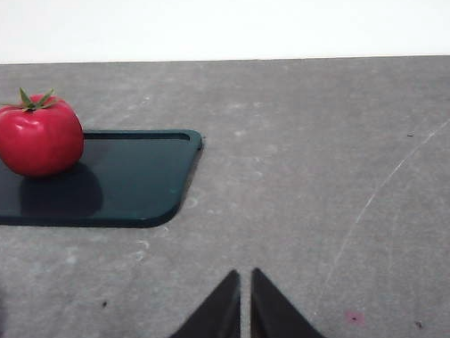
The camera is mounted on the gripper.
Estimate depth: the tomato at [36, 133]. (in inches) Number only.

13.8

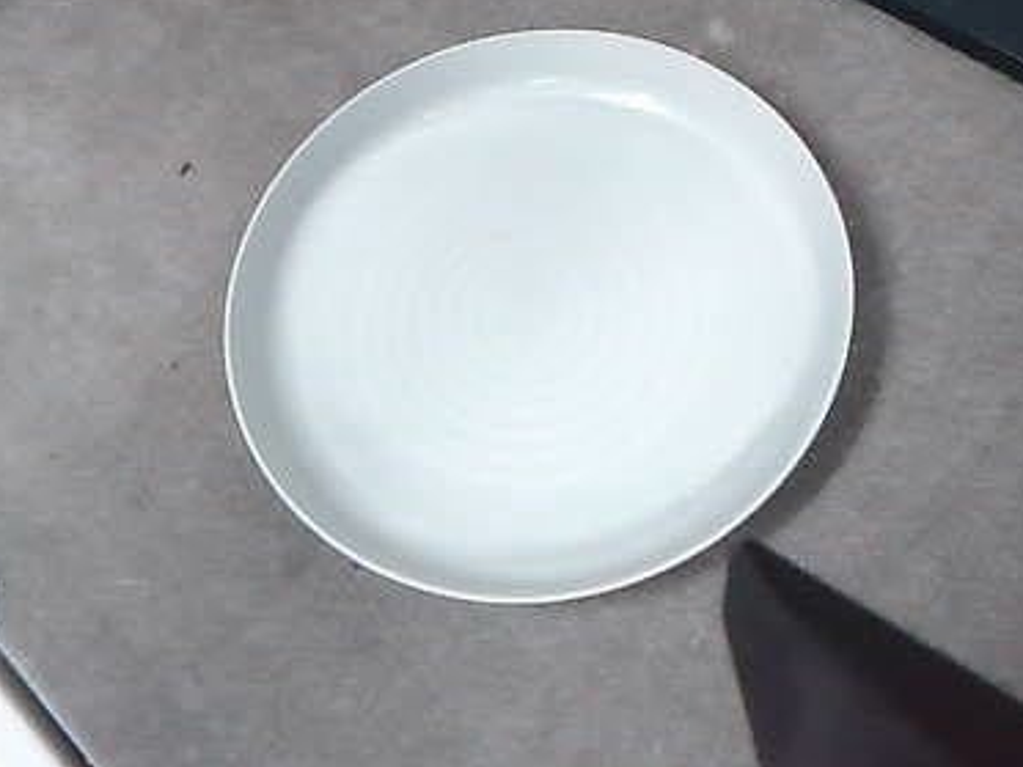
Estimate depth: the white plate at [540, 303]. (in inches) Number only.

14.9

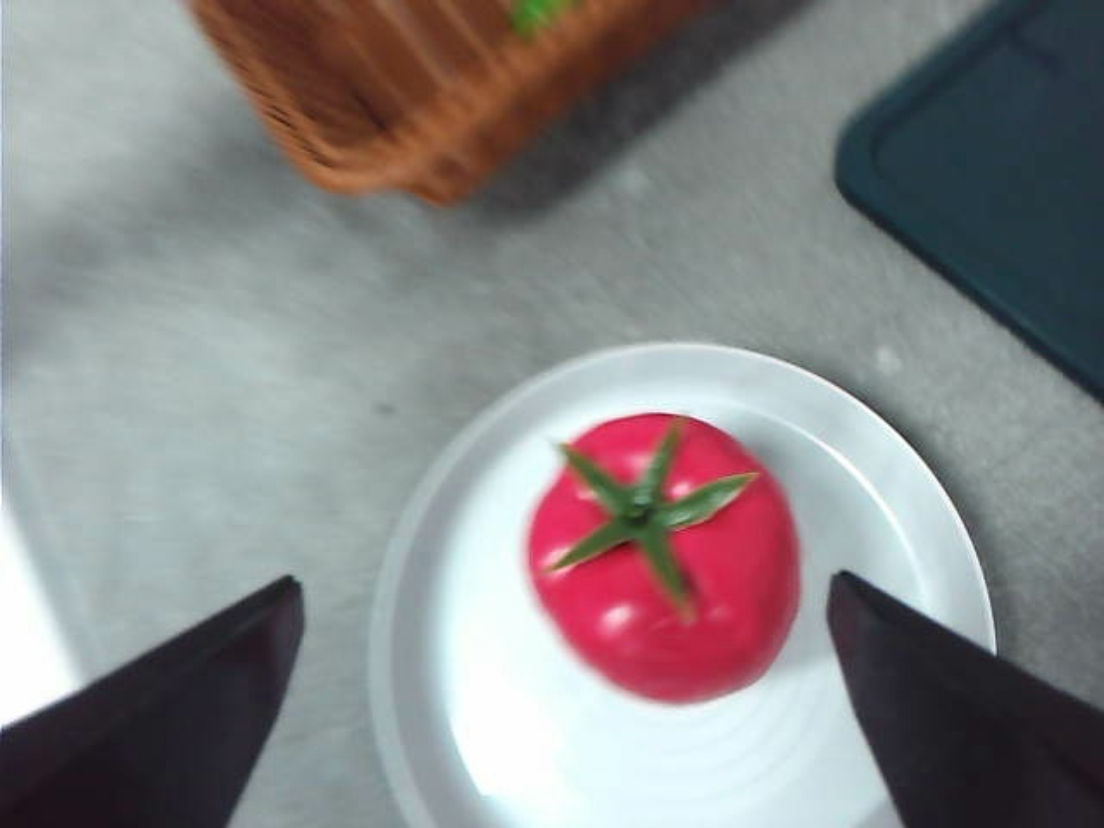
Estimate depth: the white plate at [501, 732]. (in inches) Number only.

10.0

